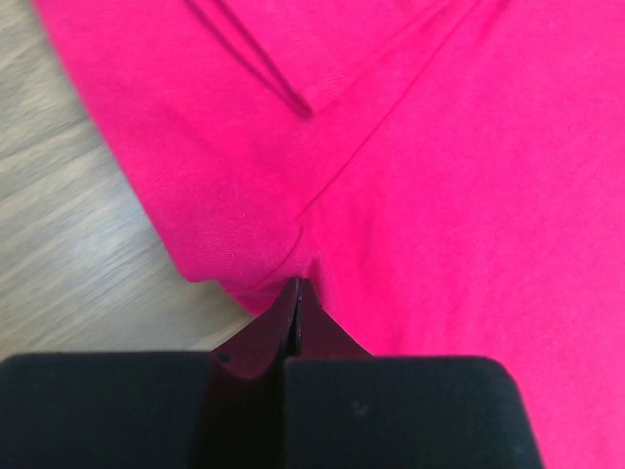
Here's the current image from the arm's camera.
- How much do the fingers need to go left or right to get in line with the cloth at x=413, y=155?
- Estimate: 2 inches right.
- would 5.4 inches of forward travel leave the gripper short of the cloth at x=413, y=155
- No.
